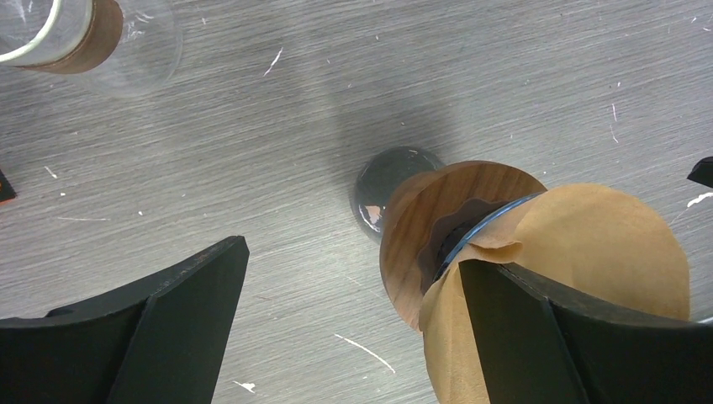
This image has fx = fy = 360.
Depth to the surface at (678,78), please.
340 millimeters.
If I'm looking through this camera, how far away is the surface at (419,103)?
304 millimeters.
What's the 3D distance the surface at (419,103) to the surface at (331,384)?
279 millimeters.
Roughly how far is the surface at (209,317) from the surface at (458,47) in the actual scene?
280 millimeters.
